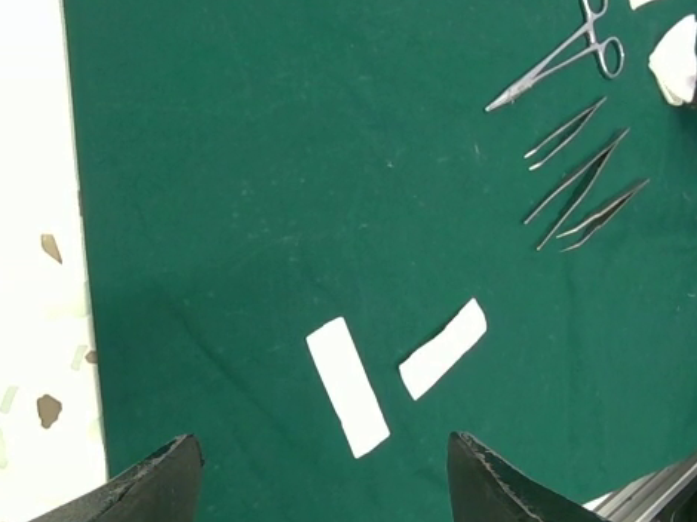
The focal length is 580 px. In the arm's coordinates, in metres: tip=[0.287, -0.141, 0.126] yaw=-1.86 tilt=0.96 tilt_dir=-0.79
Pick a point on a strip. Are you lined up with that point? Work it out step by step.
Strip: at (332, 347)
Spot straight below the gripper: (179, 393)
Gap right in the image ~ 0.076 m
Gap up in the image ~ 0.017 m
Image right, in the arm's axes = (cos(yaw), sin(yaw)) = (cos(-1.86), sin(-1.86)) = (-0.285, -0.958)
Image up, in the arm's axes = (-sin(yaw), cos(yaw)) = (0.958, -0.285)
Move = gap right * image right + gap up * image up = 0.076 * (-0.285, -0.958) + 0.017 * (0.958, -0.285) = (-0.005, -0.078) m
New position = tip + move = (0.287, -0.141) + (-0.005, -0.078) = (0.282, -0.219) m
Length of the move = sqrt((-0.005)**2 + (-0.078)**2) = 0.078 m
Lined up (within 0.02 m)? 0.078 >= 0.02, so no
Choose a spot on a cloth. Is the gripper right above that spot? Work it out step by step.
Cloth: at (295, 162)
Spot straight below the gripper: (179, 393)
Gap right in the image ~ 0.055 m
Gap up in the image ~ 0.104 m
Image right, in the arm's axes = (cos(yaw), sin(yaw)) = (cos(-1.86), sin(-1.86)) = (-0.285, -0.958)
Image up, in the arm's axes = (-sin(yaw), cos(yaw)) = (0.958, -0.285)
Move = gap right * image right + gap up * image up = 0.055 * (-0.285, -0.958) + 0.104 * (0.958, -0.285) = (0.084, -0.082) m
New position = tip + move = (0.287, -0.141) + (0.084, -0.082) = (0.371, -0.223) m
Length of the move = sqrt(0.084**2 + (-0.082)**2) = 0.117 m
Lined up (within 0.02 m)? 0.117 >= 0.02, so no
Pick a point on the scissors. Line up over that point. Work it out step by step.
Scissors: at (595, 46)
Spot straight below the gripper: (179, 393)
Gap right in the image ~ 0.291 m
Gap up in the image ~ 0.223 m
Image right, in the arm's axes = (cos(yaw), sin(yaw)) = (cos(-1.86), sin(-1.86)) = (-0.285, -0.958)
Image up, in the arm's axes = (-sin(yaw), cos(yaw)) = (0.958, -0.285)
Move = gap right * image right + gap up * image up = 0.291 * (-0.285, -0.958) + 0.223 * (0.958, -0.285) = (0.131, -0.342) m
New position = tip + move = (0.287, -0.141) + (0.131, -0.342) = (0.418, -0.483) m
Length of the move = sqrt(0.131**2 + (-0.342)**2) = 0.366 m
Already lined up (within 0.02 m)? 0.366 >= 0.02, so no
